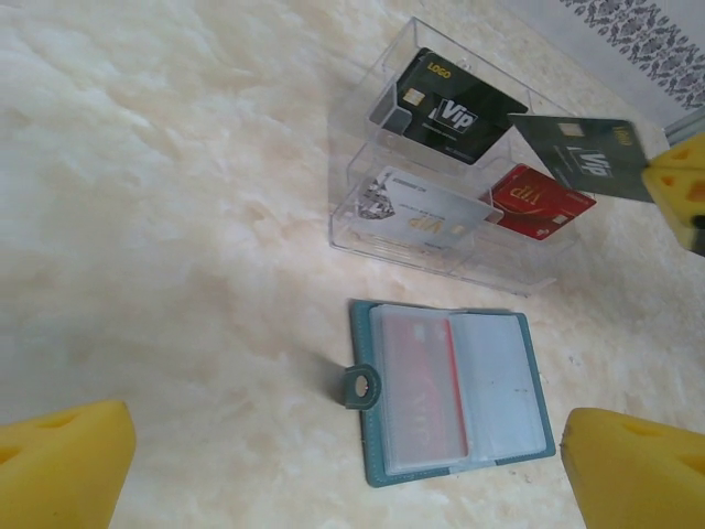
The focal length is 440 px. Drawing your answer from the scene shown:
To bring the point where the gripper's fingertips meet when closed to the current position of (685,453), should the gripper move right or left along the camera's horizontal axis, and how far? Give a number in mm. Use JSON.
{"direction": "right", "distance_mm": 55}

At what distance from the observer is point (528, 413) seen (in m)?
0.301

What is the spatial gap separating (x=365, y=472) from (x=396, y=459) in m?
0.018

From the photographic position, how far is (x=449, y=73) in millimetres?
246

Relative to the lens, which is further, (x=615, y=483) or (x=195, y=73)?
(x=195, y=73)

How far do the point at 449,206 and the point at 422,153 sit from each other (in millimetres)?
39

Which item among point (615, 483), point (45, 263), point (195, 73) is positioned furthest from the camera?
point (195, 73)

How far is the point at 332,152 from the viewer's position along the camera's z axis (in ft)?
1.007

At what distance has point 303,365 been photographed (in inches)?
9.27

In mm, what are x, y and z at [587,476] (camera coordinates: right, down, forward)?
(48, 41, 85)

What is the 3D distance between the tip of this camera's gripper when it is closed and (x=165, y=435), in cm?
12.9

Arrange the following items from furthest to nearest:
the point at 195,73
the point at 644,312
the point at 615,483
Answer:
the point at 644,312 > the point at 195,73 > the point at 615,483

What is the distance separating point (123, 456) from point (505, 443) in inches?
9.98

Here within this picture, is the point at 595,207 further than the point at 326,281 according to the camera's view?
Yes

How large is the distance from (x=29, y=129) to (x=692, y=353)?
0.657 metres

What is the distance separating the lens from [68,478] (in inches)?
2.91

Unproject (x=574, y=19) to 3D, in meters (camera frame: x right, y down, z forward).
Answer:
(0.340, -0.368, 0.634)

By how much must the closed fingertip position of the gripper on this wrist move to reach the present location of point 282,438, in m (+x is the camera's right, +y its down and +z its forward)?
(-0.032, 0.050, 0.121)

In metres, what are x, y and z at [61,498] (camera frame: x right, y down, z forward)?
(-0.048, 0.039, 0.072)

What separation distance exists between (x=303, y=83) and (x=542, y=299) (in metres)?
0.269

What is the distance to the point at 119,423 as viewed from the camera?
0.089m

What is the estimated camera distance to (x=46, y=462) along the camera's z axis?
0.225 ft

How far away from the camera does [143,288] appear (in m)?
0.206

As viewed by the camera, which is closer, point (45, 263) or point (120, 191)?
point (45, 263)

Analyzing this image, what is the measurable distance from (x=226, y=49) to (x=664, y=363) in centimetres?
52.1

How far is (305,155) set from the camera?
29.2cm

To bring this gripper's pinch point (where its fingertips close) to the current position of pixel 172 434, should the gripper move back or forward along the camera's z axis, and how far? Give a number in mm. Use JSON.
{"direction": "forward", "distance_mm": 96}
